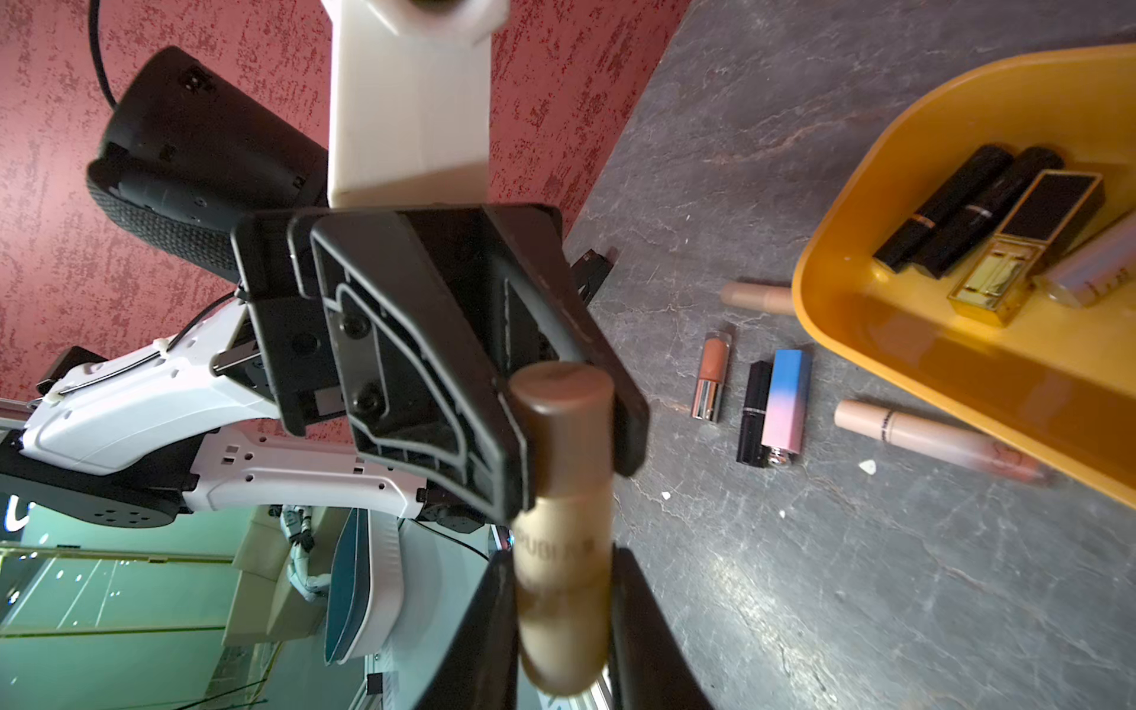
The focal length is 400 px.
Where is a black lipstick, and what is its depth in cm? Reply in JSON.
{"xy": [755, 412], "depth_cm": 30.5}
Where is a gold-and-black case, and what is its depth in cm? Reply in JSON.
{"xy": [1028, 247], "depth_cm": 20.9}
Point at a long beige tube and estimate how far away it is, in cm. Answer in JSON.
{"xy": [921, 436], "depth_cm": 22.7}
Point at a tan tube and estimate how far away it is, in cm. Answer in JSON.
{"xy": [755, 297], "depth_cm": 33.7}
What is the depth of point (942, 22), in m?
0.301
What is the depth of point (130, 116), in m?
0.130
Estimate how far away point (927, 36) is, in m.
0.307
